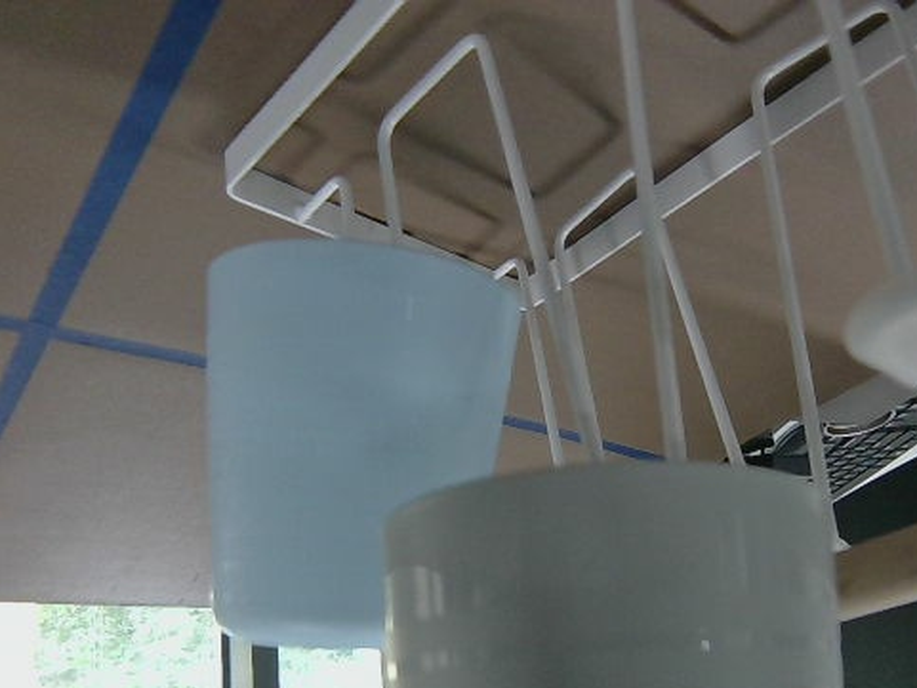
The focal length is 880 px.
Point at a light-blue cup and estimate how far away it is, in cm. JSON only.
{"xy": [359, 437], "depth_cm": 18.1}
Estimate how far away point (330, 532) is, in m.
0.18
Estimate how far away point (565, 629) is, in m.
0.10
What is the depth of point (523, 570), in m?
0.10
